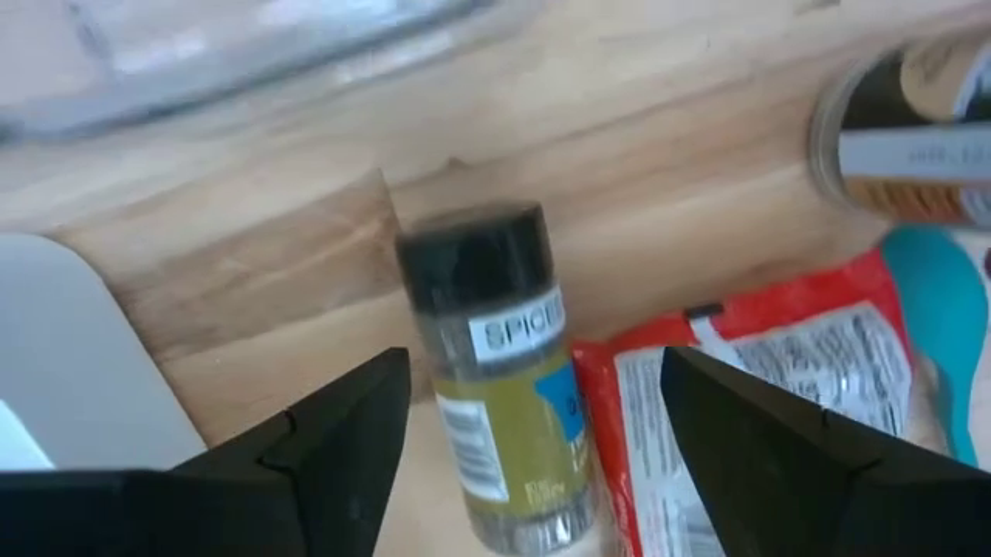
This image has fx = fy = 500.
Report the small spice jar's offset above or below the gripper's aim line in the gripper's own frame. Report lengths in m. Roughly is fine. Answer: 0.02 down
How much approach distance remains between the fingertips and the black cap, in m? Roughly is fine. Digits only. Answer: 0.03
Let me know the depth of the red noodle packet. Report lengths in m. Roughly is fine. Digits only. Answer: 0.16
Is the small spice jar to the gripper's left or to its right? Answer: left
Still short of the small spice jar after the jaws advance 0.01 metres straight ahead? (Y/N) Answer: Y
The red noodle packet, left or right of the fingertips, and how much, in m? Roughly is fine. Answer: 0.09 to the right
